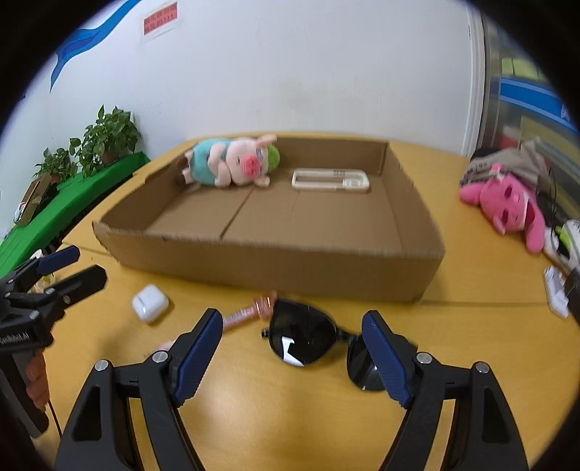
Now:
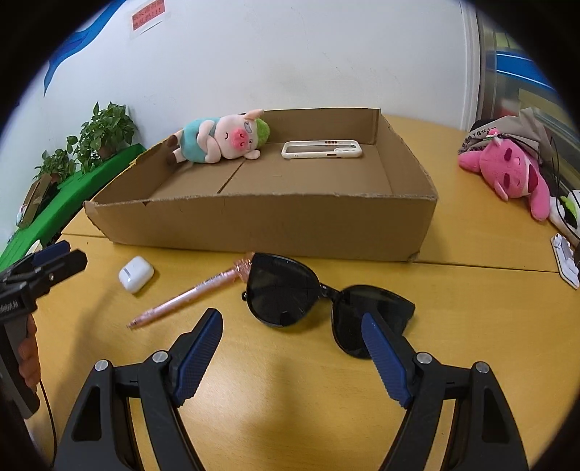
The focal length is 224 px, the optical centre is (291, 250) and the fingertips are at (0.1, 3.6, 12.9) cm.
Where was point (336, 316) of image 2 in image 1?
[350, 356]
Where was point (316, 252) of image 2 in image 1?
[328, 292]
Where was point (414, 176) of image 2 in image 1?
[423, 228]
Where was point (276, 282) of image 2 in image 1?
[295, 323]
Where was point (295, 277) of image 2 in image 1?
[314, 321]
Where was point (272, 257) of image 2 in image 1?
[293, 303]
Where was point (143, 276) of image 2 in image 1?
[159, 306]
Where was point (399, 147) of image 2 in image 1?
[408, 190]
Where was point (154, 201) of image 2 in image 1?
[171, 238]
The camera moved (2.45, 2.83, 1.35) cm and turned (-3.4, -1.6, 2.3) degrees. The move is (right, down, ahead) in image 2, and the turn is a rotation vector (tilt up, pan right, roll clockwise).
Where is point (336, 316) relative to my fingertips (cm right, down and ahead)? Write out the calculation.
In image 1: (350, 356)
Lens distortion: too large to triangulate
Estimated depth ≈ 15.8 cm
Right of the camera ≈ 3.3 cm
Down from the camera ≈ 4.8 cm
Offset = (right, down, depth) - fingertips = (3.3, 4.8, 15.8) - (0.1, 3.6, 12.9) = (3.2, 1.2, 2.9) cm
Between the fingers? no
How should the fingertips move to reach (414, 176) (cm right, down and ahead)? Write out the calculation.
In image 1: (423, 228)
Lens distortion: too large to triangulate
Estimated depth ≈ 19.4 cm
Right of the camera ≈ 12.4 cm
Down from the camera ≈ -7.5 cm
Offset = (right, down, depth) - fingertips = (12.4, -7.5, 19.4) - (0.1, 3.6, 12.9) = (12.3, -11.1, 6.5) cm
Between the fingers? no
